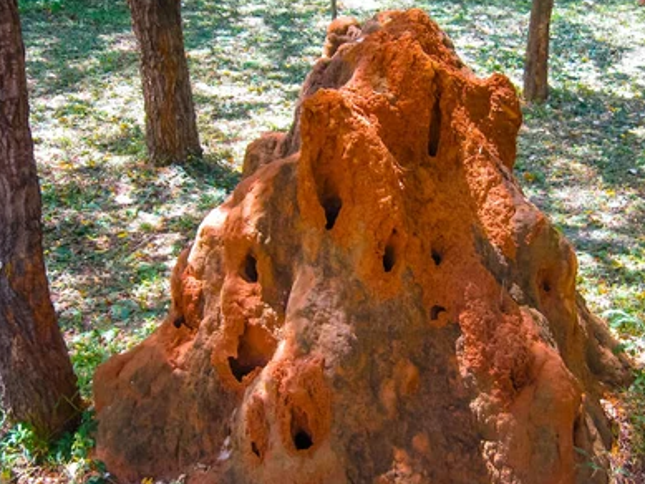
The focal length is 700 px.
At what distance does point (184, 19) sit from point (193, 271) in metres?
10.6

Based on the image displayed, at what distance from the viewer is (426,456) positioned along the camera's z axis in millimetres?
2826

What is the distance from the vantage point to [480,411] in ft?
9.45

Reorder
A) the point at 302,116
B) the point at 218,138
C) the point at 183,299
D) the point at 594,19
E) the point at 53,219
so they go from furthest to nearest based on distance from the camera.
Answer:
the point at 594,19, the point at 218,138, the point at 53,219, the point at 183,299, the point at 302,116

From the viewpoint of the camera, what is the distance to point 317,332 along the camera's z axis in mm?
2872

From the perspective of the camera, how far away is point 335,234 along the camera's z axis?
9.63 ft

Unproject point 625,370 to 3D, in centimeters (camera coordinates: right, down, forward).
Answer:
(163, 69, 364)

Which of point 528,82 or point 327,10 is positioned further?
point 327,10

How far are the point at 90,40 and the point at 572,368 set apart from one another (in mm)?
10654

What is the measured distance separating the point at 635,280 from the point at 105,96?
6948 millimetres

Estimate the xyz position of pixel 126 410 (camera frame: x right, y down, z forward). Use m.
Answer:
(-0.93, 0.81, 3.36)

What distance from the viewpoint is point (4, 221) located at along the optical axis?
3.20m

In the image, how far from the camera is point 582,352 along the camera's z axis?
3422mm

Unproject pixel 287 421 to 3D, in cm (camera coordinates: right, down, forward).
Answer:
(-14, 72, 279)

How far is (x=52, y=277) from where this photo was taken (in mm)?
5345

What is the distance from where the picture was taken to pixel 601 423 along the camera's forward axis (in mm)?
3144

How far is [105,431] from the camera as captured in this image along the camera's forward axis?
133 inches

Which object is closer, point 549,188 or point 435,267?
point 435,267

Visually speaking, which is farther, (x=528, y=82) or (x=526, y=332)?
(x=528, y=82)

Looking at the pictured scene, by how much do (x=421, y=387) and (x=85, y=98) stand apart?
24.7 feet

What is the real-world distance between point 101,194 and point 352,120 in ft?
14.5

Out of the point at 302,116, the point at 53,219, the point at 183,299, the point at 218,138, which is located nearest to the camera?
the point at 302,116

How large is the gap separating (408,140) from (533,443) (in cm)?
141
